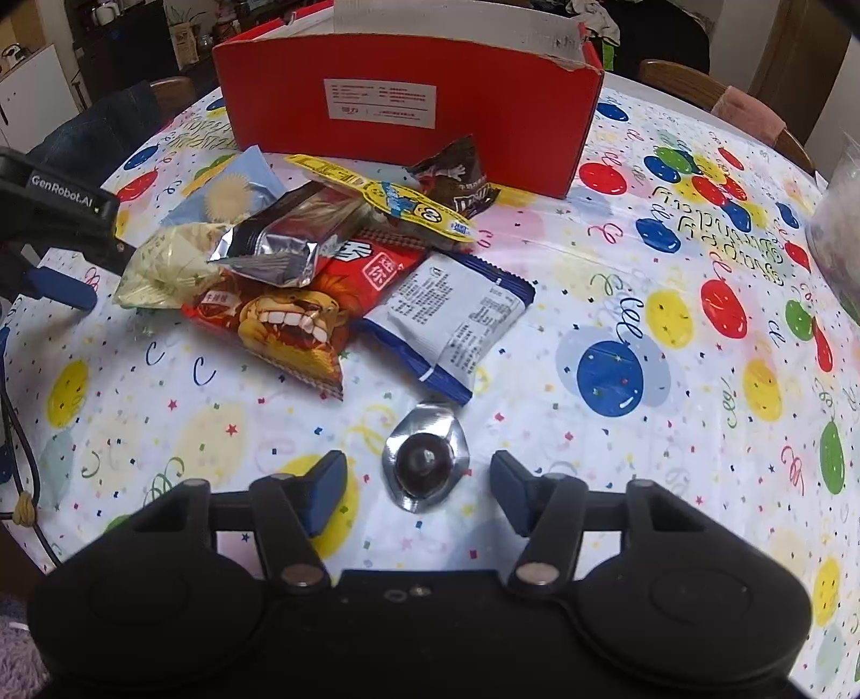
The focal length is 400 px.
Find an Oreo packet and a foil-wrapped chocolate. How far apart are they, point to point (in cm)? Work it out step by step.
Oreo packet: pixel (449, 312), depth ≈ 18.9 cm
Foil-wrapped chocolate: pixel (425, 455), depth ≈ 15.7 cm
Gap across the image ≈ 6.2 cm
Depth gap = 18.9 - 15.7 = 3.2 cm
Straight-line distance = √(gap across the image² + depth gap²) = √(6.2² + 3.2²) = 7.0 cm
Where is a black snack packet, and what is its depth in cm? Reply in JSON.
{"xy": [452, 178], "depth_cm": 22.2}
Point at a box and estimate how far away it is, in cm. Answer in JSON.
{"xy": [383, 81], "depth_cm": 21.3}
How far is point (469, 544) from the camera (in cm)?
15.3
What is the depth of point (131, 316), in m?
0.207
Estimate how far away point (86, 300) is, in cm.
20.2
